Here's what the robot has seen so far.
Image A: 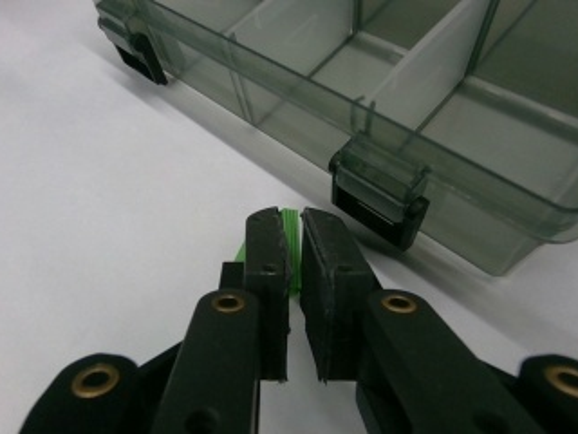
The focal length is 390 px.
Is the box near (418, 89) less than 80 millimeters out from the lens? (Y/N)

N.

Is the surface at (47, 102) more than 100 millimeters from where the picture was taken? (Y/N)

Y.

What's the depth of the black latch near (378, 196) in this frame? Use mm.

The depth is 99 millimeters.

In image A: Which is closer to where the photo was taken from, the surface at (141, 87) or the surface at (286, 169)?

Pretty sure it's the surface at (286, 169).

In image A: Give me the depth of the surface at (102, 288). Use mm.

124 millimeters from the camera.

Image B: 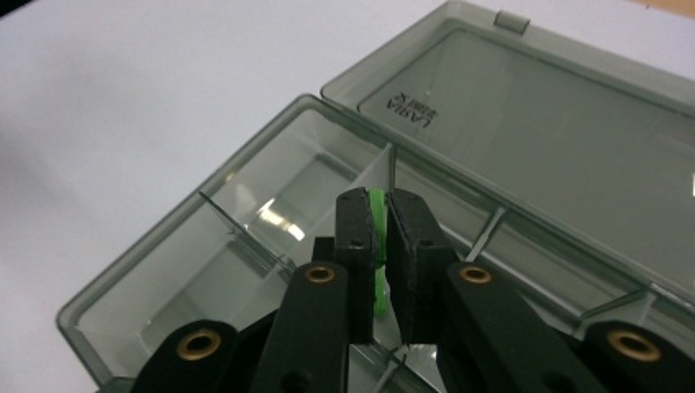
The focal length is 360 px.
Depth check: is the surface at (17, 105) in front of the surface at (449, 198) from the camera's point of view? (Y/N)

N.

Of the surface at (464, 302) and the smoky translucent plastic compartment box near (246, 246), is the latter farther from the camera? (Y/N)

Y.

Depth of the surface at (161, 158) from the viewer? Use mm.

Roughly 205 millimeters.

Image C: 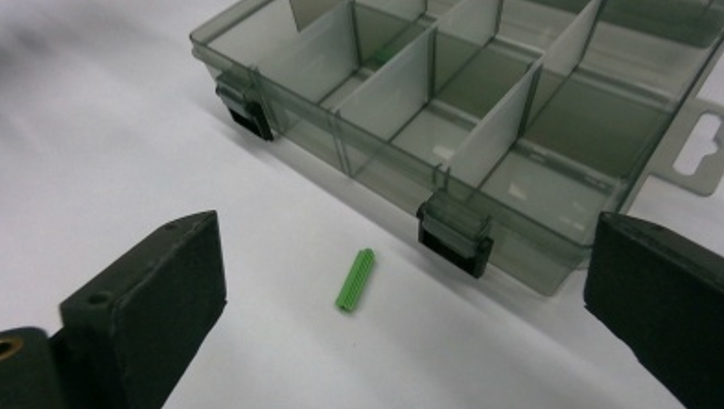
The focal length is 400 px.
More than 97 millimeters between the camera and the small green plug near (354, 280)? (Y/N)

Y.

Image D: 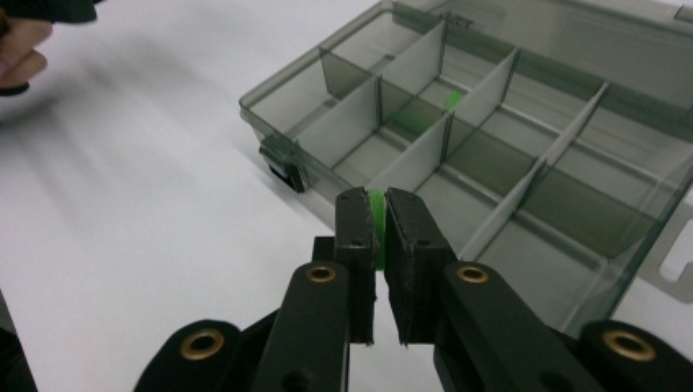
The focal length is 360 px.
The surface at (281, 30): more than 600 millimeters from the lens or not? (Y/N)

N.

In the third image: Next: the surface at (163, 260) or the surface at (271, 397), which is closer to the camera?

Pretty sure it's the surface at (163, 260).

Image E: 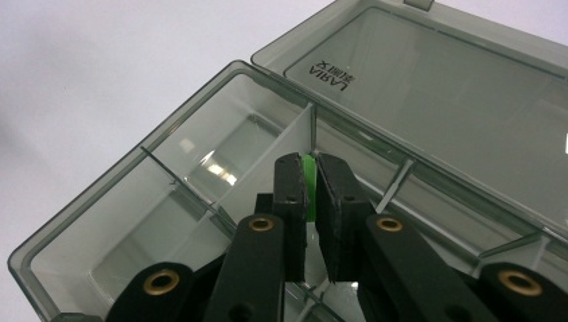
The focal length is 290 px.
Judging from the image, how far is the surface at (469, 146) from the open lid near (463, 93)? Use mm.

Looks like 37 millimeters.

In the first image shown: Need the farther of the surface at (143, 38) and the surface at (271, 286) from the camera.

I'd go with the surface at (143, 38).

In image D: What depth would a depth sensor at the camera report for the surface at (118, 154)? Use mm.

That's 250 millimeters.

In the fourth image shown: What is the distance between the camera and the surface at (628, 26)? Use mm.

Estimated at 250 millimeters.

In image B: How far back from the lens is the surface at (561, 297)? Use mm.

Roughly 145 millimeters.

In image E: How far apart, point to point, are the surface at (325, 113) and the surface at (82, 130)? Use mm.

About 162 millimeters.

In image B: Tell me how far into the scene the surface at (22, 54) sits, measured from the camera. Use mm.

Maybe 268 millimeters.

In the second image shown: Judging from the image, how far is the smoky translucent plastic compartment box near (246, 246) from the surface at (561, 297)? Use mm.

I get 140 millimeters.

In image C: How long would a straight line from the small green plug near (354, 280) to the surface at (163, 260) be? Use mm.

Around 90 millimeters, point to point.

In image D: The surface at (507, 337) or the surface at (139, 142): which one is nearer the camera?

The surface at (507, 337) is closer to the camera.

